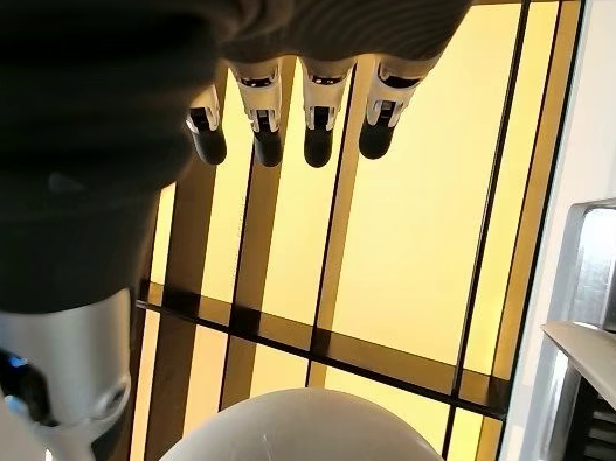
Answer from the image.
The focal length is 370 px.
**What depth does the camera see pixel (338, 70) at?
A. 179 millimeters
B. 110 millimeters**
B

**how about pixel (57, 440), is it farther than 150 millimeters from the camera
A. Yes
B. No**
B

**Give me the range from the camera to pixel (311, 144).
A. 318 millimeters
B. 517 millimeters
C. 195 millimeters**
C

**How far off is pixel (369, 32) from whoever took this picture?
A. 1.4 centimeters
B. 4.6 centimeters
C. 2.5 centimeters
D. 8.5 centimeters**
D

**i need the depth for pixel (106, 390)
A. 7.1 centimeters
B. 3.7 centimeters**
A

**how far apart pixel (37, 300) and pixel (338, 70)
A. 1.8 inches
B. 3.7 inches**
B

